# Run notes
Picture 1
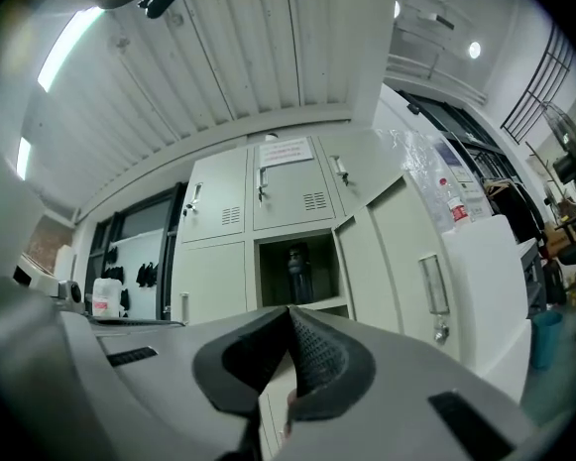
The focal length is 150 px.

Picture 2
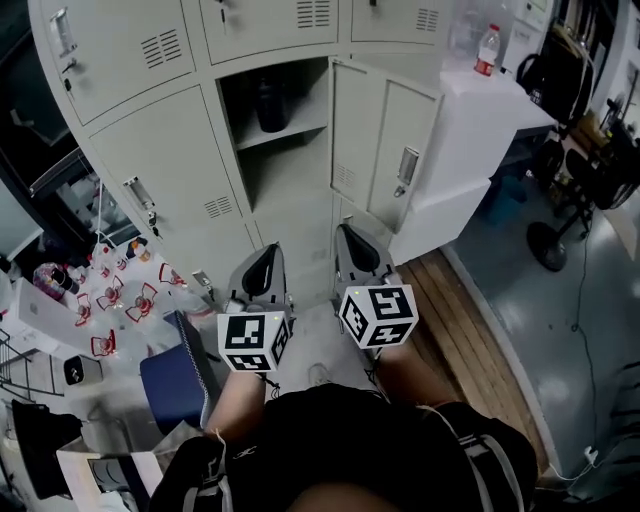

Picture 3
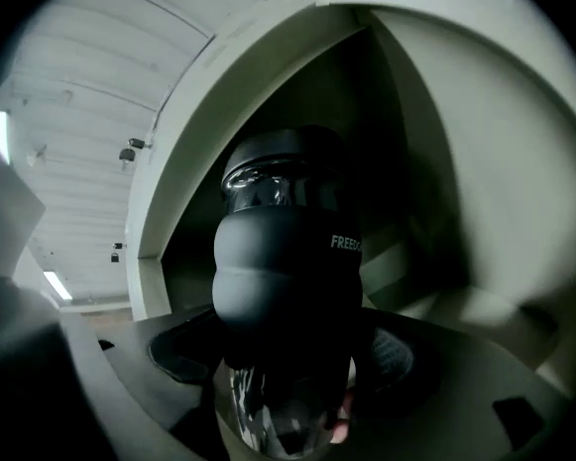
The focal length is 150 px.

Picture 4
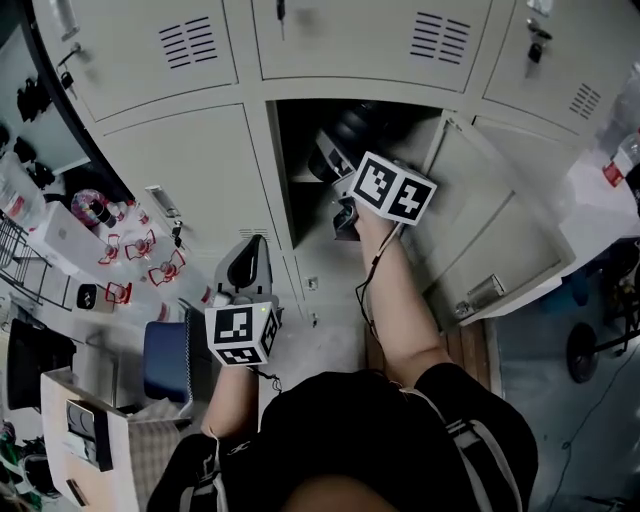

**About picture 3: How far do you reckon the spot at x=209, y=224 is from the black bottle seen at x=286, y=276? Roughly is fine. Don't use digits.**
ten centimetres

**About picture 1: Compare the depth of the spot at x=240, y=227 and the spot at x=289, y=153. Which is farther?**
the spot at x=289, y=153

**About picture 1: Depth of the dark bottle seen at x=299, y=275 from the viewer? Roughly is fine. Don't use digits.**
forty-eight centimetres

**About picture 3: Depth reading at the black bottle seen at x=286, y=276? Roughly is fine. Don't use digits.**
eight centimetres

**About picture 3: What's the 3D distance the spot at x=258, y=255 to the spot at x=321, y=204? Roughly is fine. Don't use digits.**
five centimetres

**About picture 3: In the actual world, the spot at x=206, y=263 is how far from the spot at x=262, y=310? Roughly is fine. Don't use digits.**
thirteen centimetres

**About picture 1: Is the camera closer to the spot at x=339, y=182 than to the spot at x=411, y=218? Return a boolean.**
false

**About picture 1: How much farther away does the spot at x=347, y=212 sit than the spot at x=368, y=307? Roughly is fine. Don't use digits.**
sixteen centimetres

